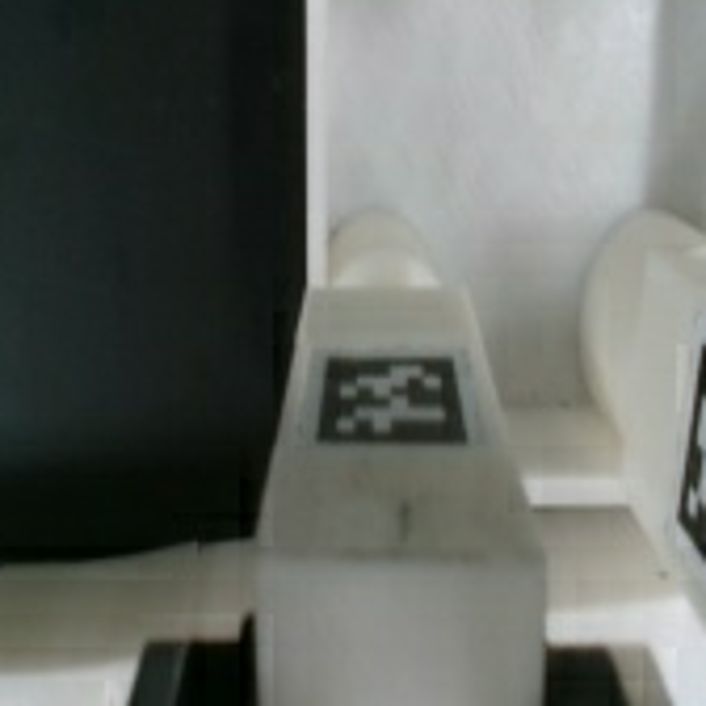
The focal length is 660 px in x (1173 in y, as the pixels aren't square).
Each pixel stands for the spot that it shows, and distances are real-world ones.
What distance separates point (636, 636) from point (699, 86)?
7.4cm

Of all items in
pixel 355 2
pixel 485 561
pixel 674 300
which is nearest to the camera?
pixel 485 561

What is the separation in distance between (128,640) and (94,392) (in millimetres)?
37

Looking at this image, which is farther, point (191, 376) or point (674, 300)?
point (191, 376)

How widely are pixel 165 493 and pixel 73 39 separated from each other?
0.065 meters

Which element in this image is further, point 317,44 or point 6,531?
point 6,531

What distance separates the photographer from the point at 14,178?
155 mm

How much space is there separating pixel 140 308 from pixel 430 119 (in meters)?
0.075

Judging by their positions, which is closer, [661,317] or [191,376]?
[661,317]

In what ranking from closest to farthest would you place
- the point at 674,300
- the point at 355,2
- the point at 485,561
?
the point at 485,561 < the point at 674,300 < the point at 355,2

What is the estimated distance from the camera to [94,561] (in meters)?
0.169

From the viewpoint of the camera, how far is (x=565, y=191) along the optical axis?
16.1 centimetres

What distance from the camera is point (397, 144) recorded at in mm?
156

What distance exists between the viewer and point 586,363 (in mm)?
164

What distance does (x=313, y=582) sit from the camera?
0.225 feet

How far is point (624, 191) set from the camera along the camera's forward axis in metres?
0.162

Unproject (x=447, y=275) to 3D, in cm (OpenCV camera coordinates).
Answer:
(2.3, -1.1, 16.2)

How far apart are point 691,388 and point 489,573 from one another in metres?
0.072

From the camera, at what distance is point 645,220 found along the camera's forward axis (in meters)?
0.159

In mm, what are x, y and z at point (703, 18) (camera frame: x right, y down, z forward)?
(82, -44, 156)

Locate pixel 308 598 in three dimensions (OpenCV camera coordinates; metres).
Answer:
(-0.005, 0.014, 0.069)

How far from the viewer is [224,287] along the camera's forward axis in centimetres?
16.2

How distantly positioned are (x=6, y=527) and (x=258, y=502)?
6.3 cm
